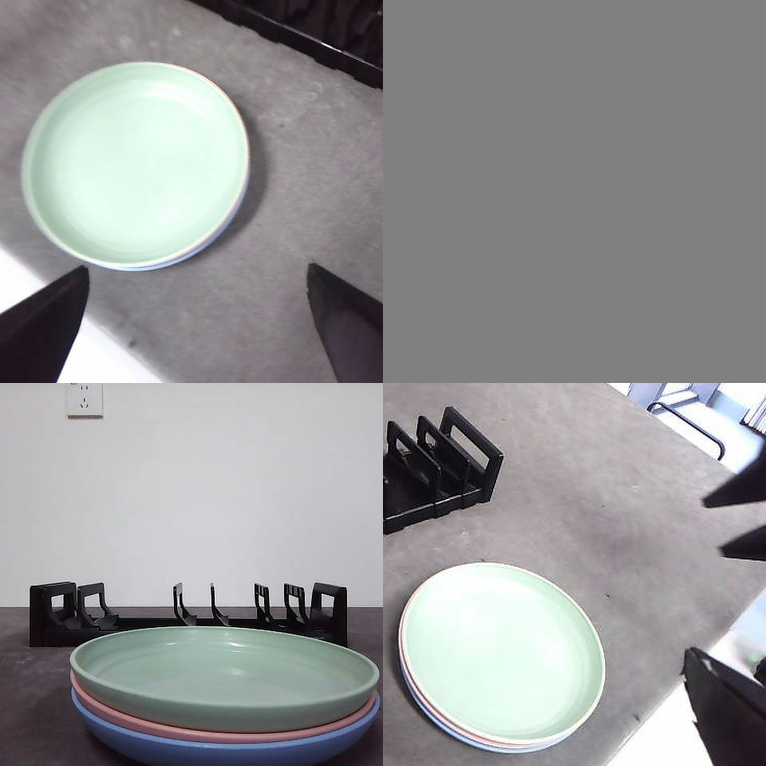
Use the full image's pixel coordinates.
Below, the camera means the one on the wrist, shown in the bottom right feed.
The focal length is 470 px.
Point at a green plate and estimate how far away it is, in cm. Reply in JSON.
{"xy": [501, 650], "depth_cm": 49.0}
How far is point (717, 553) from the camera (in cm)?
74.7
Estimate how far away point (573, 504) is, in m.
0.721
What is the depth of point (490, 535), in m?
0.616
